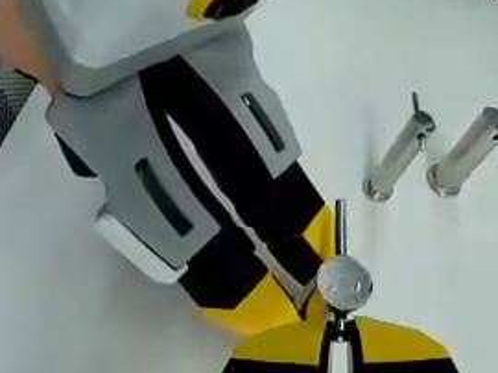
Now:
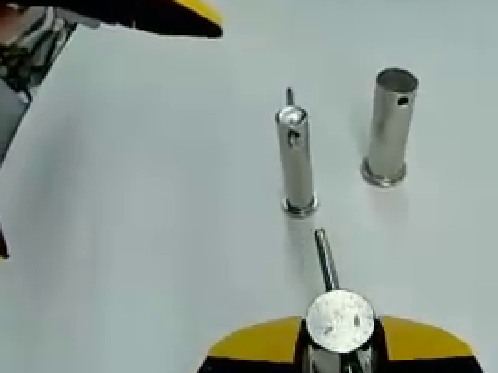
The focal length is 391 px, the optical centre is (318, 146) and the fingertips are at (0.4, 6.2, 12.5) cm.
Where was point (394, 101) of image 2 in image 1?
[490, 134]
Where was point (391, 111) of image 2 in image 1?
[482, 140]
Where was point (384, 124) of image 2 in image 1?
[470, 147]
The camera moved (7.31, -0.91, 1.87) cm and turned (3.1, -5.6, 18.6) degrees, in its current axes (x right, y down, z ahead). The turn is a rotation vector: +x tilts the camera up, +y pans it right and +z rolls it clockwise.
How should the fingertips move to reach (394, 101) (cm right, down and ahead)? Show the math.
In image 1: (490, 134)
Lens distortion: too large to triangulate
Depth by eye ≈ 17.4 cm
Right of the camera = (x - centre x) · depth / focal length = (394 - 318) · 17.4 / 391 = 3.4 cm
Down from the camera = (y - centre y) · depth / focal length = (101 - 146) · 17.4 / 391 = -2.0 cm
From the fingertips = (right, down, depth) - fingertips = (3.4, -2.0, 17.4) - (0.4, 6.2, 12.5) = (3.0, -8.2, 4.9) cm
Would the fingertips close on that exact spot? no
